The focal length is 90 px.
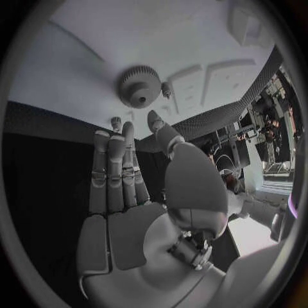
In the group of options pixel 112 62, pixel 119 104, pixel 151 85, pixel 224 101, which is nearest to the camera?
pixel 112 62

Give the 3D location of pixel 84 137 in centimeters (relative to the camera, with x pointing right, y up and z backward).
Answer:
(-18.2, 3.5, -19.2)

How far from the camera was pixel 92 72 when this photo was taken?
0.067 metres

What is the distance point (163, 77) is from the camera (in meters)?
0.105

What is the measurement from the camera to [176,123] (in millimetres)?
282

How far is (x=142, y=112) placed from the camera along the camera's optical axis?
0.174 meters

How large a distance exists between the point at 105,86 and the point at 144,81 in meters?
0.052

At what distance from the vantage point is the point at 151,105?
159mm

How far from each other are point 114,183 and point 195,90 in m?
0.176

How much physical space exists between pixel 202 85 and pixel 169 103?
0.071 metres

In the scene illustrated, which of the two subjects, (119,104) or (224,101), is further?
(224,101)

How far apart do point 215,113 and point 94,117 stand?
1.199ft

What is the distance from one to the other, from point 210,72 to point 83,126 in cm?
24.8

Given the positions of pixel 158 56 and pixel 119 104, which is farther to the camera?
pixel 119 104

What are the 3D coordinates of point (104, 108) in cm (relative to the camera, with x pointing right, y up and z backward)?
(-8.0, 6.3, -12.8)

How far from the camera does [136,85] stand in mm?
92

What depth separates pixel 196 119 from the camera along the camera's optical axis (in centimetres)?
28.2

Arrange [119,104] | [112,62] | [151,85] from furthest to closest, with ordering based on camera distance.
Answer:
1. [119,104]
2. [151,85]
3. [112,62]

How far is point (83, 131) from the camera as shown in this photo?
165mm

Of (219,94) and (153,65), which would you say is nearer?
(153,65)

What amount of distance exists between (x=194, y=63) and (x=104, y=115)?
0.165m

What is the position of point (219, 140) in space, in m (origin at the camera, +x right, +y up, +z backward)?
(0.869, 0.132, -0.898)

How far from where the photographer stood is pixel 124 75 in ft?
0.287
